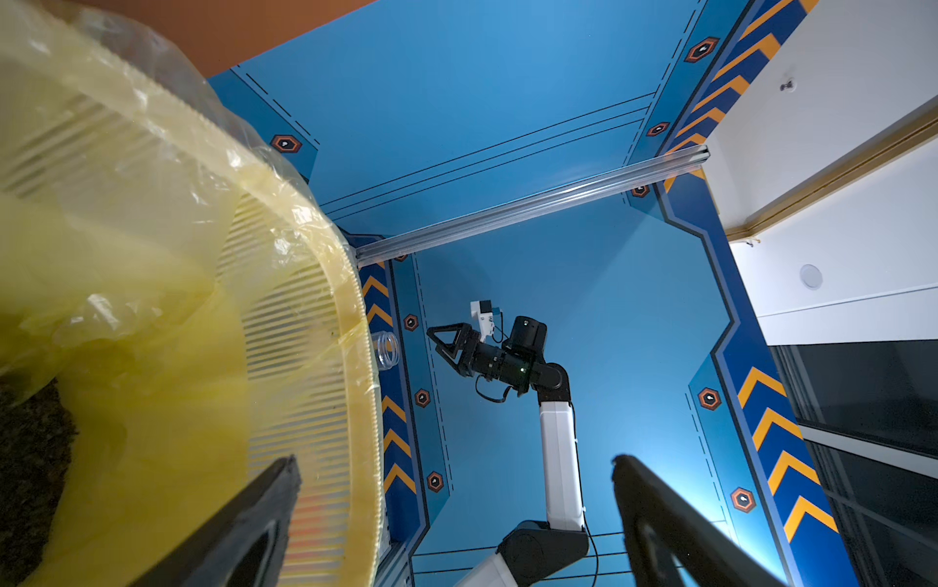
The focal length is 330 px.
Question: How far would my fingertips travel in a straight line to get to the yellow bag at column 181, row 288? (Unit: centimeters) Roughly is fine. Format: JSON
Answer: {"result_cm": 24}

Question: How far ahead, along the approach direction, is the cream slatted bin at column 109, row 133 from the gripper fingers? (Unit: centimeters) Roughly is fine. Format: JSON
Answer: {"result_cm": 8}

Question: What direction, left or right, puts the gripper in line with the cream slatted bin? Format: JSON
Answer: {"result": "left"}

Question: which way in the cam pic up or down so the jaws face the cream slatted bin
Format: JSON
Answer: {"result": "up"}

